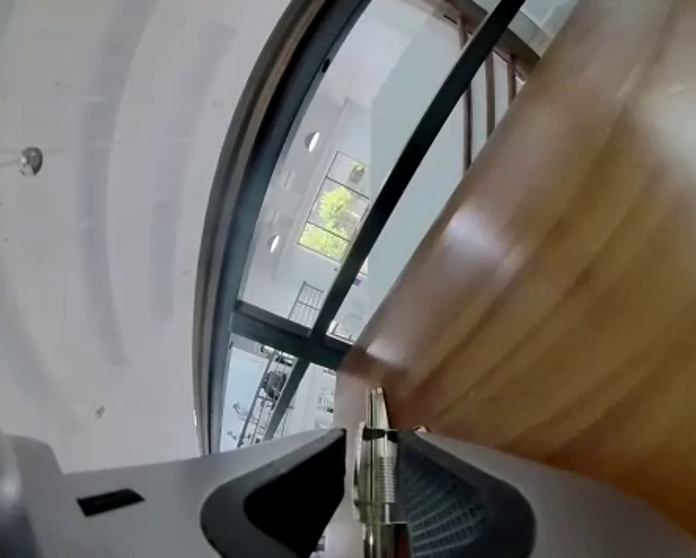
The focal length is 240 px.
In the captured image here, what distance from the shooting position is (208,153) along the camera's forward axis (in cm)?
392.1

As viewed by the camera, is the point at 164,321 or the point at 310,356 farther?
the point at 164,321

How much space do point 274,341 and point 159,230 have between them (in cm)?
457.1

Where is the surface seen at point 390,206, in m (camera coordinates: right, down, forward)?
(0.063, -0.111, 0.355)

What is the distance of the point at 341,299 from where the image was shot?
1.395 feet

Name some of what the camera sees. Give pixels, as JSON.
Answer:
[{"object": "ribbed metal strip", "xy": [371, 491]}]

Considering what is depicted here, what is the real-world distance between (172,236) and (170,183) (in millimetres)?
1038

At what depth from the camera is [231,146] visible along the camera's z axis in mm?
291

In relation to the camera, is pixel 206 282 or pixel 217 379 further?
pixel 217 379

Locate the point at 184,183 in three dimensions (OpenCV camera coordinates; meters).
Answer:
(-2.868, -1.736, 3.746)

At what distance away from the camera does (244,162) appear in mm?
299

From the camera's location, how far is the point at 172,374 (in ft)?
13.25

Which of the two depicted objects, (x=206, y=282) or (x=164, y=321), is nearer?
(x=206, y=282)

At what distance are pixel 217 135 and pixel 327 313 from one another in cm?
496.6

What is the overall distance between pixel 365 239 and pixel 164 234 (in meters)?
4.85

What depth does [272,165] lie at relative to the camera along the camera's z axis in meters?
0.31

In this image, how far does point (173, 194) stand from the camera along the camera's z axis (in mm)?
3617

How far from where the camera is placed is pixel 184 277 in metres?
4.82
